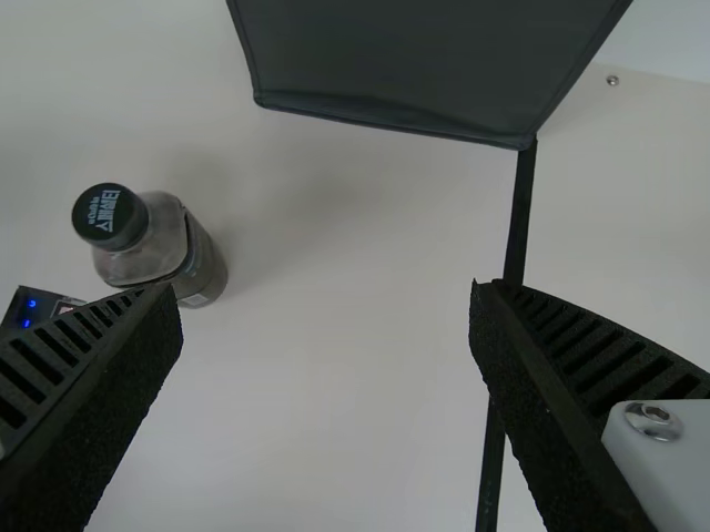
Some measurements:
[request] Point (445, 259) vs point (71, 400), which is nearer the lens?
A: point (71, 400)
B: point (445, 259)
[reply] A: point (71, 400)
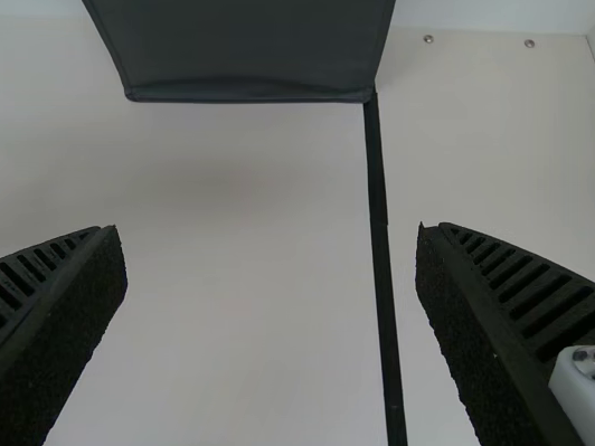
[request] Point (205, 367) vs point (582, 20), which is nearer the lens?
A: point (205, 367)
B: point (582, 20)
[reply] A: point (205, 367)
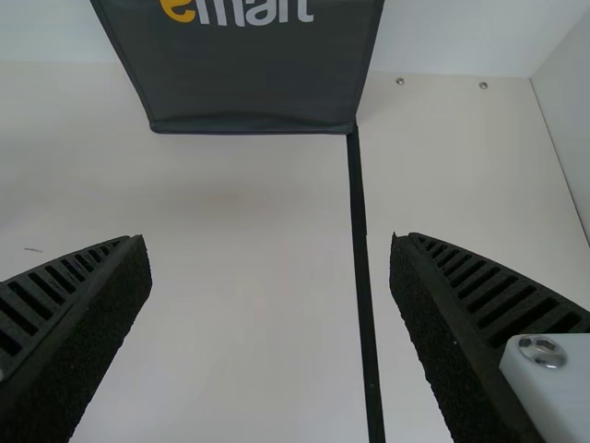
[request] Point (177, 161) vs point (216, 76), which is nearer the lens?
A: point (177, 161)
B: point (216, 76)
[reply] B: point (216, 76)
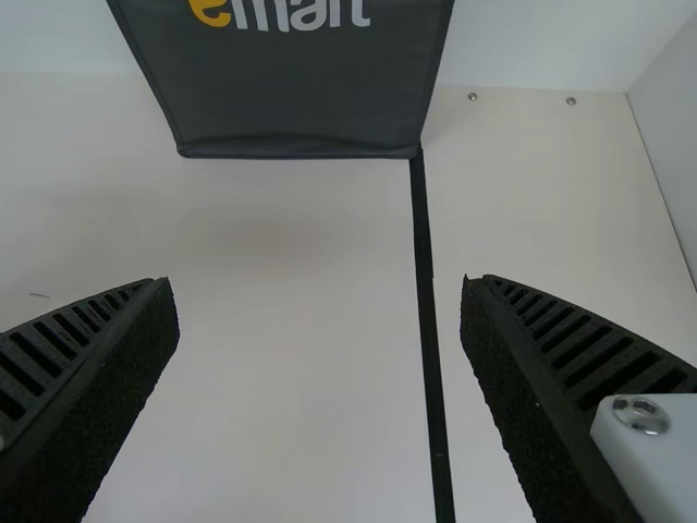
[request] Point (142, 47) vs point (108, 457), which is nearer the lens?
A: point (142, 47)
B: point (108, 457)
[reply] B: point (108, 457)
